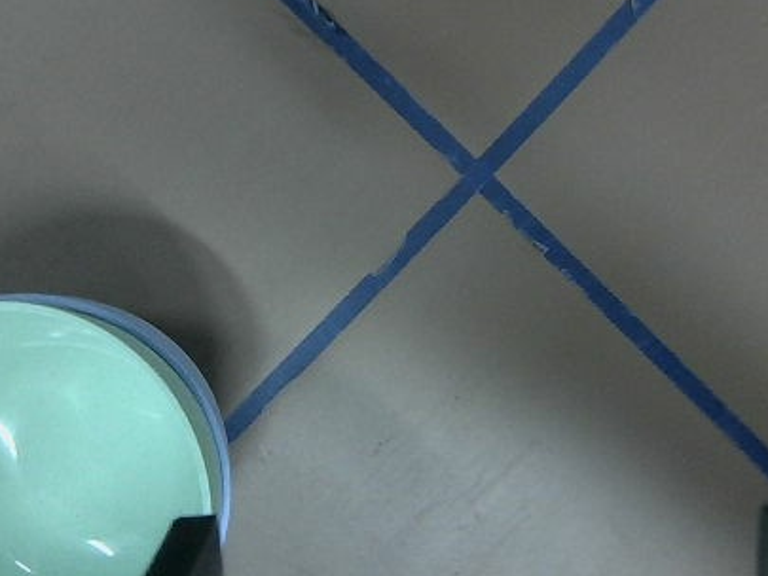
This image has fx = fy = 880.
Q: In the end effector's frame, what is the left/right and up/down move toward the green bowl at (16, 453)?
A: 7.4 inches to the left; 2.8 inches down.
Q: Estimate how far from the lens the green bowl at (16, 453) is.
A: 15.1 inches.
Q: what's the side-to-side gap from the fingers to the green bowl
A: 7.4 inches to the left.
